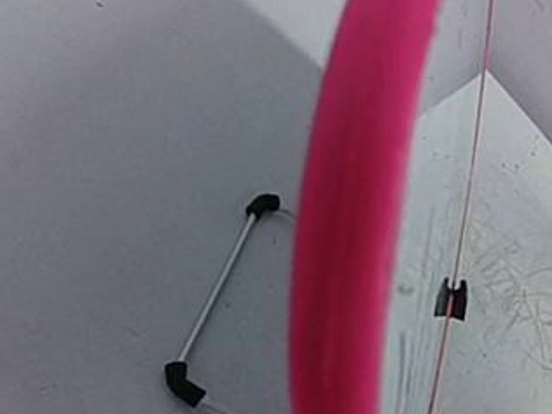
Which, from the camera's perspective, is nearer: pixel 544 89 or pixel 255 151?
pixel 255 151

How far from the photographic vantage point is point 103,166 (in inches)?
13.94

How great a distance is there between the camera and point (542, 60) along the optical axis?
2.337 feet

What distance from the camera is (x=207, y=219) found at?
1.216 feet

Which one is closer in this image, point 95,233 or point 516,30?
point 95,233

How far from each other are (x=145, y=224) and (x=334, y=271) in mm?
309

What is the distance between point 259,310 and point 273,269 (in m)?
0.03

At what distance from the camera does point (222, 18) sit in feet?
1.65

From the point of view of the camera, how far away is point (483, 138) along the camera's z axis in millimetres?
616

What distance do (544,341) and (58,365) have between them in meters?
0.40

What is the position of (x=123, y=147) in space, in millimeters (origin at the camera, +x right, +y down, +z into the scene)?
(-97, -38, 370)

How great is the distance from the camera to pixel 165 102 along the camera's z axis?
1.347ft

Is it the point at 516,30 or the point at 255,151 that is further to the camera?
the point at 516,30

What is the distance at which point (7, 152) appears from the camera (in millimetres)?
325

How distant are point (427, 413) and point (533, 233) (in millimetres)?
282

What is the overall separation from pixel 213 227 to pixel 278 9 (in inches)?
10.93

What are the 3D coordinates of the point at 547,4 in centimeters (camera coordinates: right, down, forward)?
(34.2, -27.0, 68.4)

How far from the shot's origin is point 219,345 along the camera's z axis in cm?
32.4

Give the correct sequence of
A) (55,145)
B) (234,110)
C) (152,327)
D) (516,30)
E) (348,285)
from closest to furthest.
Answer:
(348,285)
(152,327)
(55,145)
(234,110)
(516,30)

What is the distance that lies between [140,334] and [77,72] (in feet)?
0.62

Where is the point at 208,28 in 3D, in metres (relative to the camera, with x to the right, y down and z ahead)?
(-0.058, -0.149, 0.484)

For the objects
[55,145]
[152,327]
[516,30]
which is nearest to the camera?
[152,327]

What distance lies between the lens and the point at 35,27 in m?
0.39
